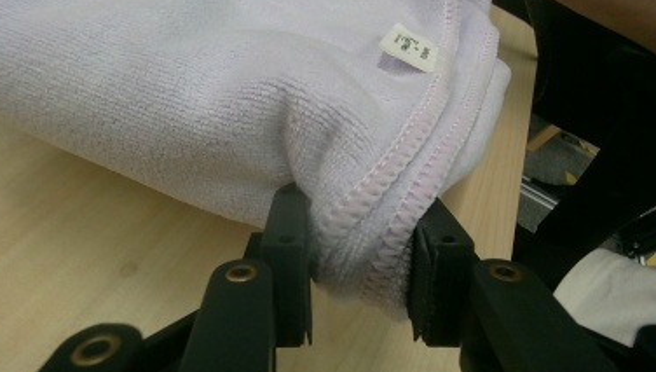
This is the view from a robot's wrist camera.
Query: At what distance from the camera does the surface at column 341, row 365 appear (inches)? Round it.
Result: 6 inches.
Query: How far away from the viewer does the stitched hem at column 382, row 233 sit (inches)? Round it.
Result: 3 inches.
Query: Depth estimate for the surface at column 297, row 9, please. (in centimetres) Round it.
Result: 16 centimetres.
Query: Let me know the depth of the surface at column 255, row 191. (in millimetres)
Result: 108 millimetres.
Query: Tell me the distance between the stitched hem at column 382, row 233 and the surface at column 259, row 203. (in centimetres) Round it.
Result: 4 centimetres.
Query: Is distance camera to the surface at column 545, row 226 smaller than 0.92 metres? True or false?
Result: True.
